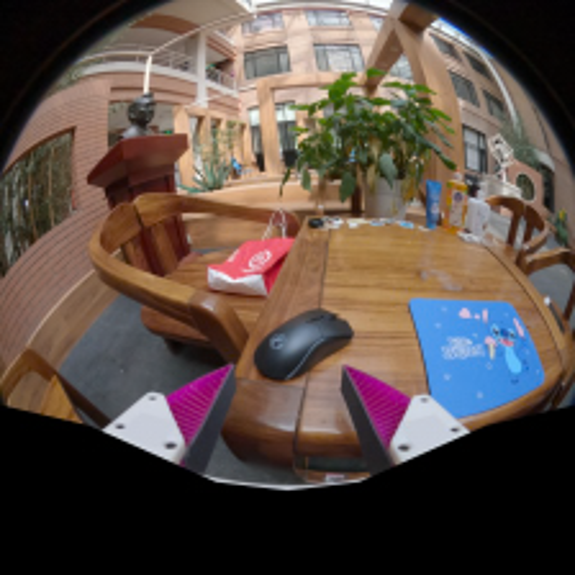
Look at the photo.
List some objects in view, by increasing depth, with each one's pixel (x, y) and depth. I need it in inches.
black computer mouse: [291, 350], 9.0 in
wooden chair: [180, 306], 15.3 in
yellow bottle: [455, 198], 20.5 in
blue tube: [432, 188], 21.3 in
red and white bag: [252, 268], 28.7 in
green potted plant: [381, 147], 33.5 in
red wooden pedestal: [132, 168], 36.2 in

